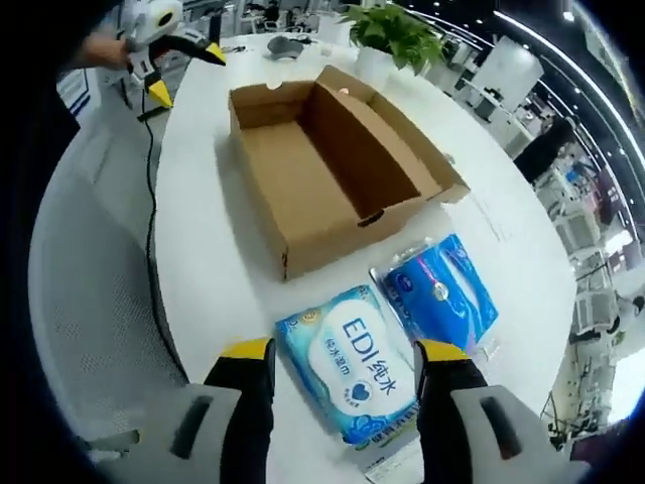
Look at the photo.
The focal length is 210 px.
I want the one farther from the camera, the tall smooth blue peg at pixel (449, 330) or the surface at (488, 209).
No tall smooth blue peg in this image
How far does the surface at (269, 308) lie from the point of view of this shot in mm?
About 210 millimetres
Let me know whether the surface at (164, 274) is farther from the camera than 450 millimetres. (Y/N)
N
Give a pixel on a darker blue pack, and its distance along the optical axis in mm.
(444, 292), 197 millimetres
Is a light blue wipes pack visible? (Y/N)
Y
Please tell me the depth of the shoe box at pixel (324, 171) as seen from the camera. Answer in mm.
About 310 millimetres
